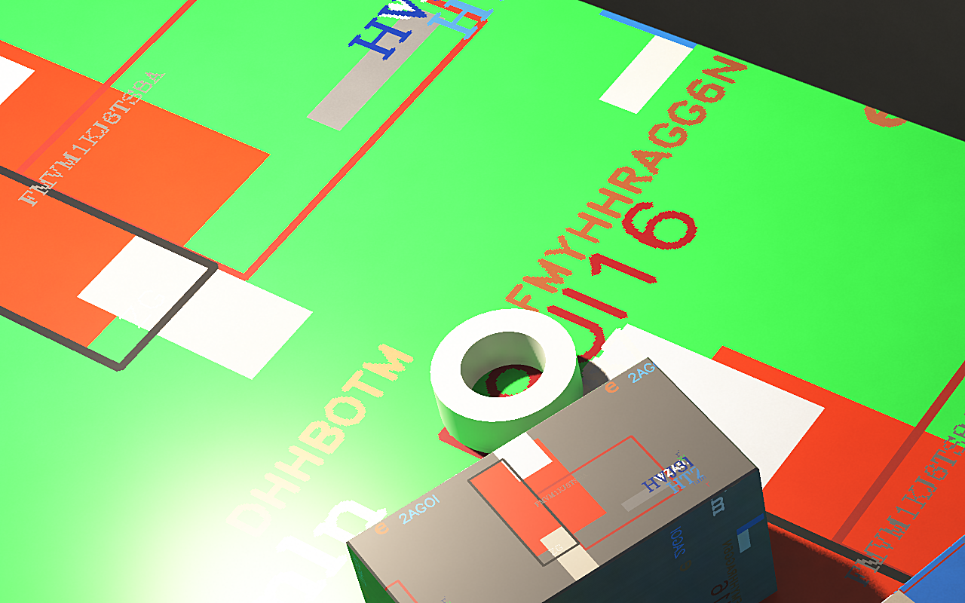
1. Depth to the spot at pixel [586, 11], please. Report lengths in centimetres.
Somewhere near 125.0 cm.
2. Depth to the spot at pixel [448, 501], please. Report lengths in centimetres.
Somewhere near 99.8 cm.
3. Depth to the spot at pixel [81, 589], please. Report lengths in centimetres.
Somewhere near 108.9 cm.
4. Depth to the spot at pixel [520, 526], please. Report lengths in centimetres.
Somewhere near 98.6 cm.
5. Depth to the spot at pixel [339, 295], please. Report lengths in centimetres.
Somewhere near 116.5 cm.
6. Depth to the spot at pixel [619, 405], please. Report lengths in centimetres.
Somewhere near 101.4 cm.
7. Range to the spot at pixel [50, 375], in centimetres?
It's roughly 116.2 cm from the lens.
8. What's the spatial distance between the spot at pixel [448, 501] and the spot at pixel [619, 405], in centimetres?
The distance is about 6.8 cm.
